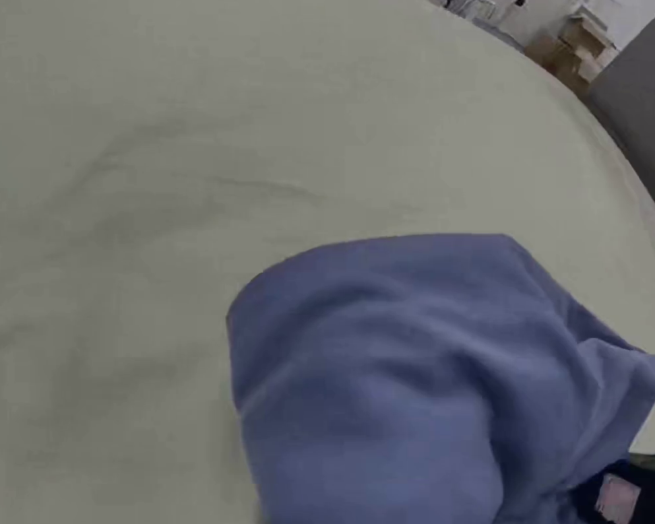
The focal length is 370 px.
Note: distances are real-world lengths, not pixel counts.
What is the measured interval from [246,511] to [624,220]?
24.81 inches

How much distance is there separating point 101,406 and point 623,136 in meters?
1.271

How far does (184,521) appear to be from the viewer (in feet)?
0.377

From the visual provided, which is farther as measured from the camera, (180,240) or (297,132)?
(297,132)

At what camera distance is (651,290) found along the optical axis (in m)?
0.379

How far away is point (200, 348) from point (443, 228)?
188mm

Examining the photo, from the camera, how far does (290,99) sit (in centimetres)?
30.5

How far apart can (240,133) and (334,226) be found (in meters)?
0.100

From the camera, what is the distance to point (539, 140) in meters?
0.485

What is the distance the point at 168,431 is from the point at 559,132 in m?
0.708

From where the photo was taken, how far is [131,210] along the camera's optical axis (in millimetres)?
193

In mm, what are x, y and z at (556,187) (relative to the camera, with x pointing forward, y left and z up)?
(407, -275, 107)

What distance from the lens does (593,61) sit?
3.916 metres

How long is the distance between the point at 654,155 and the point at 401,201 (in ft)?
3.175

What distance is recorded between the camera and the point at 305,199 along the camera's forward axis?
23.6 centimetres

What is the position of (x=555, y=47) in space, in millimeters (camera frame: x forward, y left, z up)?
(4209, -2957, 3280)

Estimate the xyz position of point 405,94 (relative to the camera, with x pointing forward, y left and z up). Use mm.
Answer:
(390, -78, 189)

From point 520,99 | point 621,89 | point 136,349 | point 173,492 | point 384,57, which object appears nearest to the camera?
point 173,492

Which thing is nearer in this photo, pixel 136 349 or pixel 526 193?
pixel 136 349

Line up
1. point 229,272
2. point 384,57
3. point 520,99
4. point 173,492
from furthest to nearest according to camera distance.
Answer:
point 520,99, point 384,57, point 229,272, point 173,492

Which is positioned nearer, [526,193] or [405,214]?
[405,214]

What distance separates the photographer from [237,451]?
138 millimetres

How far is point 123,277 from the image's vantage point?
16.9 cm
